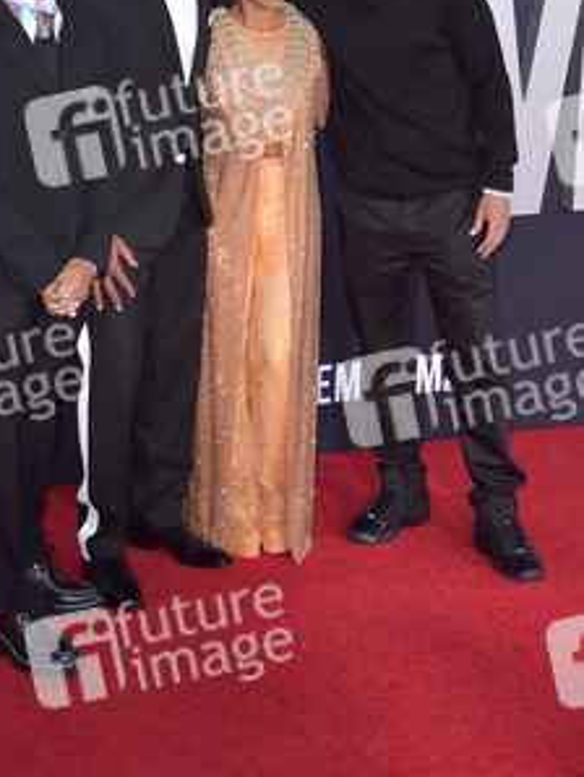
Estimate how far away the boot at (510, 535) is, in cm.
429.8
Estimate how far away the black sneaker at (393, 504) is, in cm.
447.7
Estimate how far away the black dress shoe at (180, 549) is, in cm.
432.7
